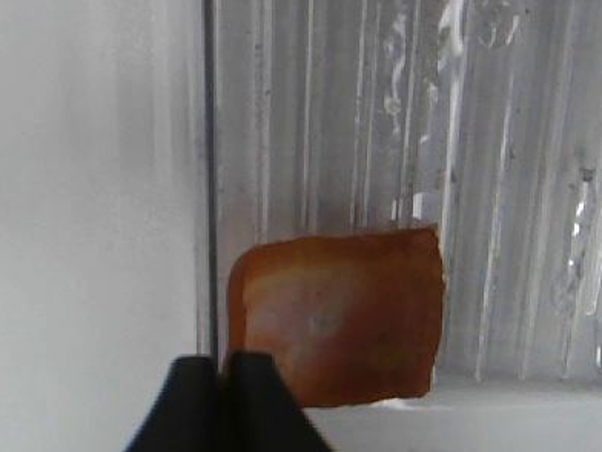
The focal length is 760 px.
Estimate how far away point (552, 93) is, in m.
0.168
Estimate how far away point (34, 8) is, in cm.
16.3
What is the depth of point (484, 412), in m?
0.195
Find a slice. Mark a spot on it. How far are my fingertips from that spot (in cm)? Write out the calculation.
Where the fingertips would meet: at (215, 408), depth ≈ 12.1 cm
Slice: at (346, 311), depth ≈ 17.9 cm
Ahead = object depth - fingertip depth = 17.9 - 12.1 = 5.8 cm
Right of the fingertips ≈ 3.1 cm
Down from the fingertips ≈ -0.8 cm
Distance = √(ahead² + right² + down²) = √(5.8² + 3.1² + (-0.8)²) = 6.6 cm
